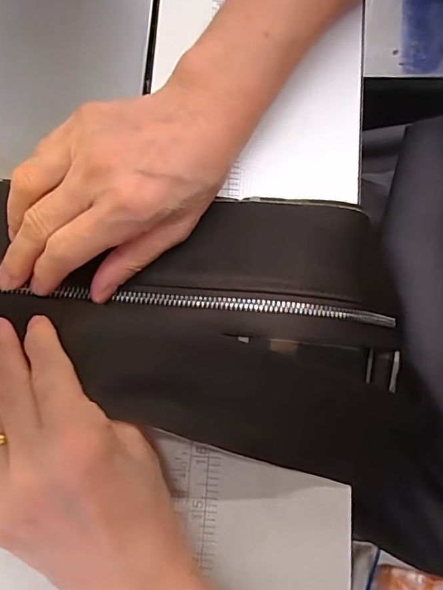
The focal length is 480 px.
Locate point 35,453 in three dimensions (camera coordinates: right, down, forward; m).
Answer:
(-0.071, 0.060, 0.184)

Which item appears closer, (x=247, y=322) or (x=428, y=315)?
(x=247, y=322)

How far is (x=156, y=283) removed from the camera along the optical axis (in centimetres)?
24.9

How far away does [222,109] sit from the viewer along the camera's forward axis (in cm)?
22.7

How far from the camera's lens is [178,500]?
0.788 feet

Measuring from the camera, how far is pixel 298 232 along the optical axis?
0.817 feet

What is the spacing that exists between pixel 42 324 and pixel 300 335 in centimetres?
12.6

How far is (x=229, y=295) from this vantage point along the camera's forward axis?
0.798 feet

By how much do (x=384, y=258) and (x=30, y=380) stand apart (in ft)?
0.766

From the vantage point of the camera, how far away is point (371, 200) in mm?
438

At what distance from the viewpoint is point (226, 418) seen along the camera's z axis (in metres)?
0.222

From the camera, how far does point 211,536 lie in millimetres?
240

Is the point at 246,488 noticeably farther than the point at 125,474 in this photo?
Yes

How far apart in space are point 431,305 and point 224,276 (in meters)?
0.131

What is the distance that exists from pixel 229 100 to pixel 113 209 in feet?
0.269

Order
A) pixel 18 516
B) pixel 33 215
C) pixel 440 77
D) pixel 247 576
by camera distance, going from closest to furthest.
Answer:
pixel 18 516
pixel 33 215
pixel 247 576
pixel 440 77

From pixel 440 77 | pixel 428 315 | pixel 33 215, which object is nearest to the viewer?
pixel 33 215

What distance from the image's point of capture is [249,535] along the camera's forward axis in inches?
9.51

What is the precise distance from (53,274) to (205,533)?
0.475ft

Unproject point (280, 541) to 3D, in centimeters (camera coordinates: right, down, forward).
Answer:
(2.8, 11.9, 24.2)

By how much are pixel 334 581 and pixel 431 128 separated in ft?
0.888

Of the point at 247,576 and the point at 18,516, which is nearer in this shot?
the point at 18,516

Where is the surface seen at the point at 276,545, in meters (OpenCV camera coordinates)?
(0.026, 0.121, 0.242)
